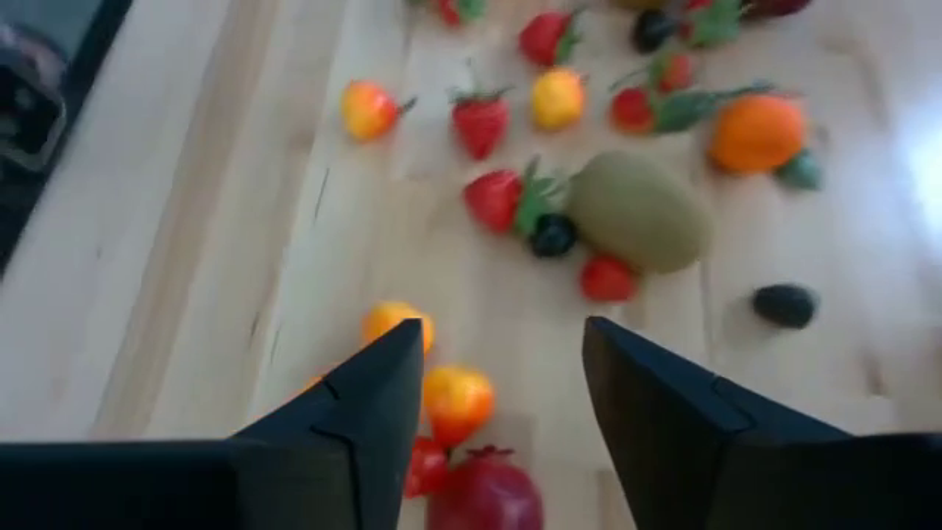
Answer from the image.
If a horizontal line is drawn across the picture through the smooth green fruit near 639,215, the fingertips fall below it.
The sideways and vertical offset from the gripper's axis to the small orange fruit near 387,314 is 47 millimetres left and 41 millimetres down.
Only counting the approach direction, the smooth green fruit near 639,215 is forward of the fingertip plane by 122 millimetres.
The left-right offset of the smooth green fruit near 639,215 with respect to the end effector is 69 millimetres right.
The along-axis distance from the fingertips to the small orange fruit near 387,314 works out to 98 millimetres.
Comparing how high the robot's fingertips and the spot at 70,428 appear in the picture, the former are higher.
